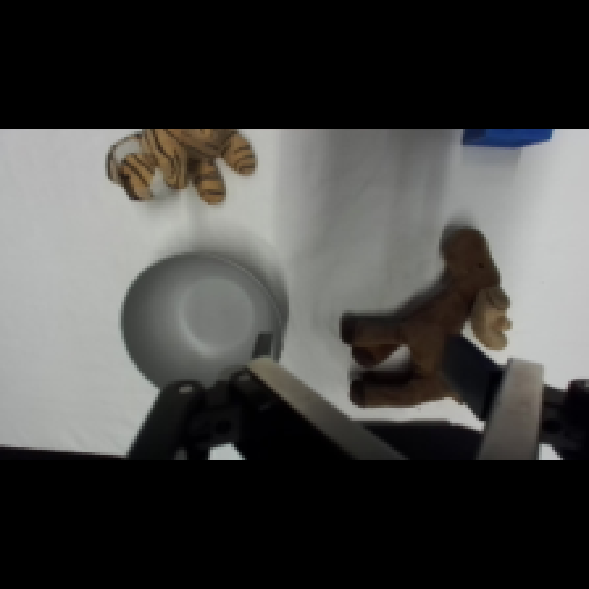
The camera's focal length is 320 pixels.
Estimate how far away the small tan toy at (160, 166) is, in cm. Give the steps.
True size ≈ 13.5 cm
Opposite edges: (109, 166), (253, 166)
Size in pixels = 253 - 109 = 144 px
Depth = focal length * true size / size in pixels = 320 * 13.5 / 144 = 30.0 cm
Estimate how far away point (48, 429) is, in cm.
46.4
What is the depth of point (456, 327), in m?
0.336
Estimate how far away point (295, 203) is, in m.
0.350
